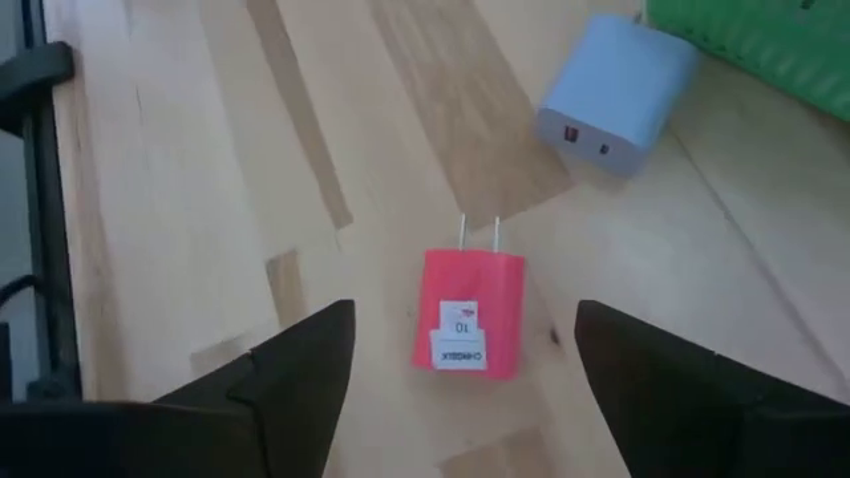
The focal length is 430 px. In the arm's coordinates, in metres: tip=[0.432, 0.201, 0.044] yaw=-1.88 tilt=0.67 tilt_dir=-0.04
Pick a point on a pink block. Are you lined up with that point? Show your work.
Pink block: at (474, 315)
Spot straight below the gripper: (477, 323)
Offset right in the picture: about -0.001 m
Offset up in the picture: about 0.002 m
Picture right, in the arm's axes = (cos(yaw), sin(yaw)) = (cos(-1.88), sin(-1.88)) = (-0.304, -0.953)
Picture up, in the arm's axes = (-sin(yaw), cos(yaw)) = (0.953, -0.304)
Move = offset right * picture right + offset up * picture up = -0.001 * (-0.304, -0.953) + 0.002 * (0.953, -0.304) = (0.002, 0.000) m
Target = tip + move = (0.432, 0.201) + (0.002, 0.000) = (0.434, 0.201) m
Length of the move = sqrt(0.002^2 + 0.000^2) = 0.002 m
Lined up (within 0.02 m)? 0.002 < 0.02, so yes
